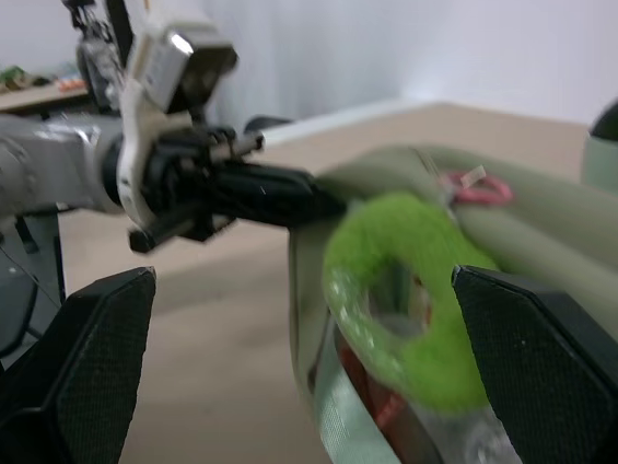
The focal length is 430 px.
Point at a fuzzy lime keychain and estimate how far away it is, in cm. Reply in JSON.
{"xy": [429, 367], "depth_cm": 11.4}
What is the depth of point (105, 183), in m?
0.246
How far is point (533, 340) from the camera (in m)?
0.072
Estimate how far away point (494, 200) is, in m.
0.136
